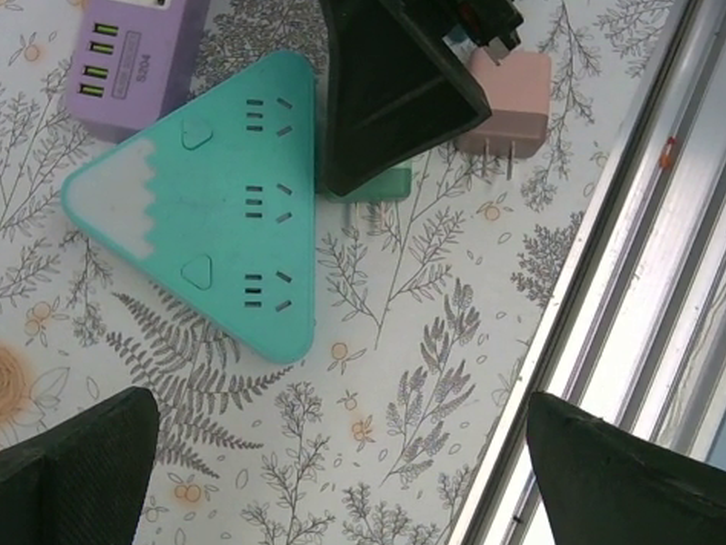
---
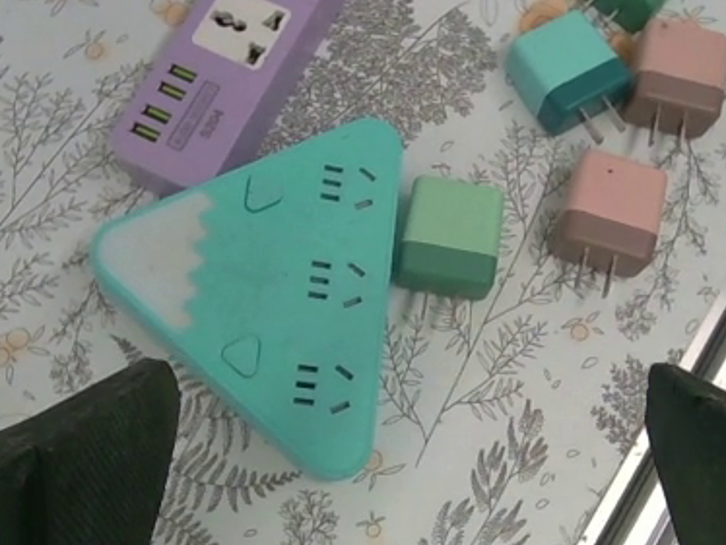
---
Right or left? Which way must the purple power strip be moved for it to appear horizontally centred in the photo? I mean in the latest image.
right

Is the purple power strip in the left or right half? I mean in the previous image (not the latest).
left

